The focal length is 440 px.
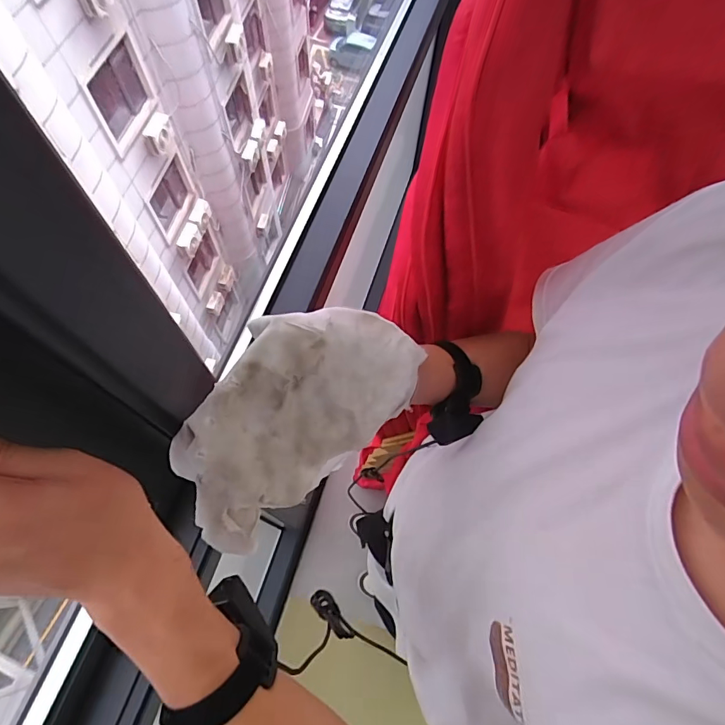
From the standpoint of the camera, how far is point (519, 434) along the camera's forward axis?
13.75 inches

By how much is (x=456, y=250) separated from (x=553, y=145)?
1.638ft

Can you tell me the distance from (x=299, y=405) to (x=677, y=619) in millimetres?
269

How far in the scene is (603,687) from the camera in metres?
0.22

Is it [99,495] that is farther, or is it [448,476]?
[448,476]

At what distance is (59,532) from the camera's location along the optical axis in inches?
9.30

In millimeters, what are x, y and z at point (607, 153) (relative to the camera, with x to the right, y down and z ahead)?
(430, -367, 770)

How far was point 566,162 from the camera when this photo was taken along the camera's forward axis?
752 millimetres

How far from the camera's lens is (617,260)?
323 mm

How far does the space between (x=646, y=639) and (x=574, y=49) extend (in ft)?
2.67

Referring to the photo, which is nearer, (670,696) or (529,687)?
(670,696)

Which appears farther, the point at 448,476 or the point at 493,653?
the point at 448,476

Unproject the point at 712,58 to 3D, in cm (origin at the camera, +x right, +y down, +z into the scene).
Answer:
(63.5, -55.1, 79.4)

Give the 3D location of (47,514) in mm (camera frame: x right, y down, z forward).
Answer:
(-167, 81, 232)

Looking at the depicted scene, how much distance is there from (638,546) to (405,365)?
0.776 feet

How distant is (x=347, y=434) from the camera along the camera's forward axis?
40.0 centimetres

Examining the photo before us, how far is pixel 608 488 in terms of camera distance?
0.841 feet

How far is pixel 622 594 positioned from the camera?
0.735 ft

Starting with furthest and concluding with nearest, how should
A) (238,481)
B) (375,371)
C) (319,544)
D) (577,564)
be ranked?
1. (319,544)
2. (375,371)
3. (238,481)
4. (577,564)

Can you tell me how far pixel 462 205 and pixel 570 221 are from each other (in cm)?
54.4

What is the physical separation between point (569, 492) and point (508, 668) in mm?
122

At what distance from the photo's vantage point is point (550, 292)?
0.43 m

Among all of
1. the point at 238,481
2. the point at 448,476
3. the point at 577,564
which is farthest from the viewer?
the point at 448,476
